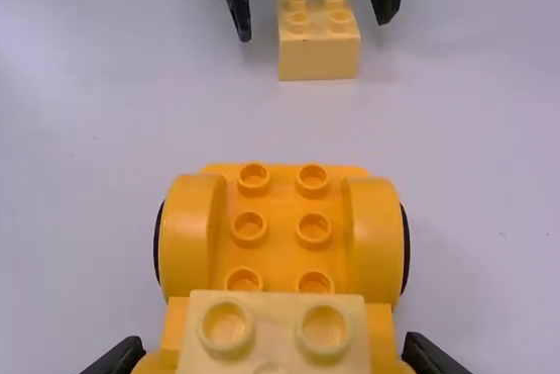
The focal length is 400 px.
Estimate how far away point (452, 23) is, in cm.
19.3
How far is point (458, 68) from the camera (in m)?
0.173
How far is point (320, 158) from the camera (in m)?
0.144
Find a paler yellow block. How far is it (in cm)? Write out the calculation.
Position in the image: (318, 26)
Edges: (279, 35), (359, 34)
Apparent span = √((359 − 279)² + (35 − 34)²) = 80 px
Real span ≈ 3.2 cm
Depth = focal length × real span / apparent span = 400 × 3.2 / 80 = 16.0 cm
